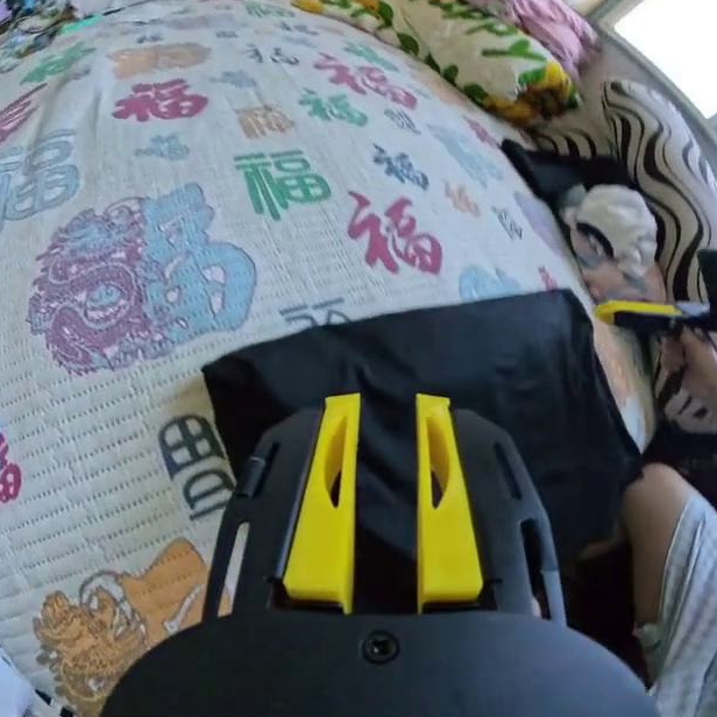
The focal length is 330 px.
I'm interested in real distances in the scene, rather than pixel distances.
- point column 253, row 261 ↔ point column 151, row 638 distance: 298 millimetres.
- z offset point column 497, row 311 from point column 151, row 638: 194 millimetres.
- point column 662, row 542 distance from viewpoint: 324 millimetres.
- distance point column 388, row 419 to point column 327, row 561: 181 millimetres.
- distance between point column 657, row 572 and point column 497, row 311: 494 millimetres.
